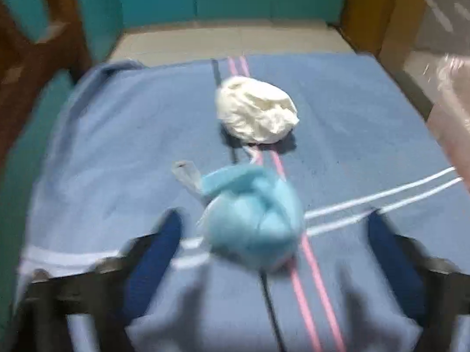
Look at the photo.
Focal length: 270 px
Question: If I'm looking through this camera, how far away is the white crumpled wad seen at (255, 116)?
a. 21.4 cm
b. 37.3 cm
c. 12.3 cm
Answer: a.

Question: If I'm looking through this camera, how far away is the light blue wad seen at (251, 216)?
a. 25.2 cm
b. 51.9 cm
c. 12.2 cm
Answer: c.

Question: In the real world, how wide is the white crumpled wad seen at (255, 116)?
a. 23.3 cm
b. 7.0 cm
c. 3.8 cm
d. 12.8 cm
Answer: b.

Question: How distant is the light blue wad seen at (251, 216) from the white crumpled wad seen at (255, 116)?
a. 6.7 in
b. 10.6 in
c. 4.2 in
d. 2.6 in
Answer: c.

